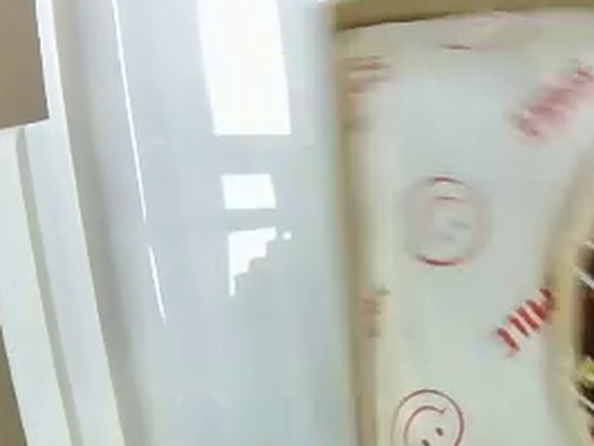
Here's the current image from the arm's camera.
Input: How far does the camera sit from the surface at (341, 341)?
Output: 165 millimeters
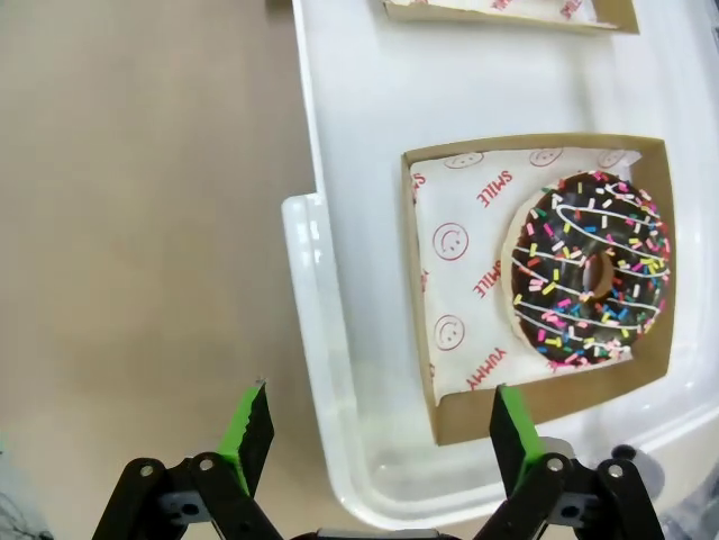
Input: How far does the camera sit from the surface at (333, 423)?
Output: 181 millimeters
